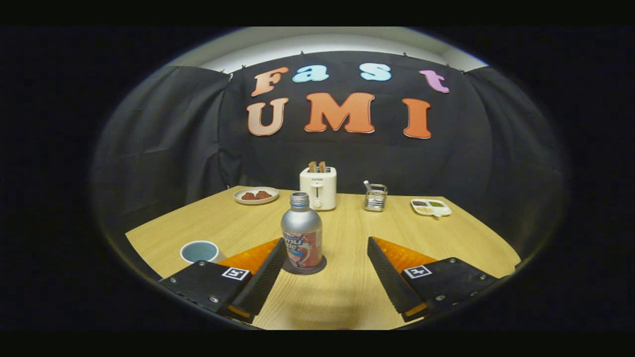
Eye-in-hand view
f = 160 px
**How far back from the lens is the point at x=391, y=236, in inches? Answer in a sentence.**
The estimated depth of the point at x=391, y=236 from the camera is 16.3 inches.

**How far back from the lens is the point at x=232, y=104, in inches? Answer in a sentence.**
The estimated depth of the point at x=232, y=104 from the camera is 34.1 inches.

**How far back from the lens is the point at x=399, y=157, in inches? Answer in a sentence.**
The estimated depth of the point at x=399, y=157 from the camera is 29.4 inches.

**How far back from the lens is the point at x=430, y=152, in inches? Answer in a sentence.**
The estimated depth of the point at x=430, y=152 from the camera is 27.1 inches.

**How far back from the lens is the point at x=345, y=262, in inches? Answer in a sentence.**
The estimated depth of the point at x=345, y=262 from the camera is 12.5 inches.

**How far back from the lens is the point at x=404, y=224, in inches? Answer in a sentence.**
The estimated depth of the point at x=404, y=224 from the camera is 18.6 inches.

